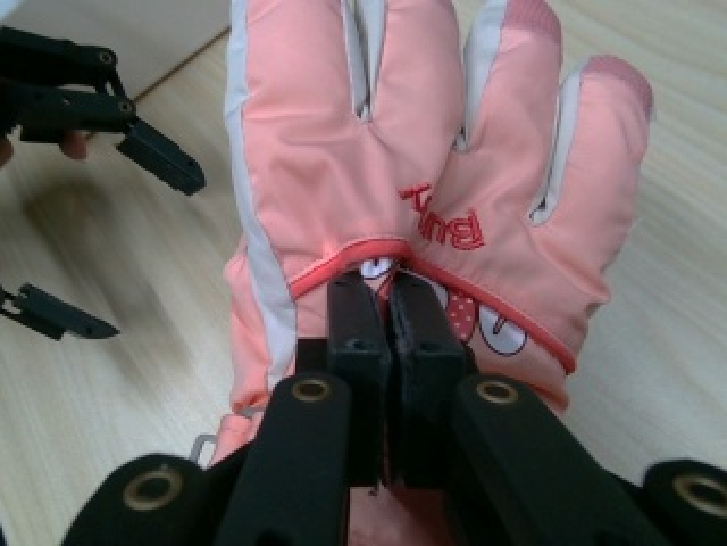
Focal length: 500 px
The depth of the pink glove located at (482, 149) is 0.112 m.
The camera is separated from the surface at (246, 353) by 0.126 m.
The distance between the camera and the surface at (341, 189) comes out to 0.097 m.
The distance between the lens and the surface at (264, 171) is 0.097 m.
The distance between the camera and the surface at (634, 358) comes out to 0.189 m.
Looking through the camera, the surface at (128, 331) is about 0.231 m away.
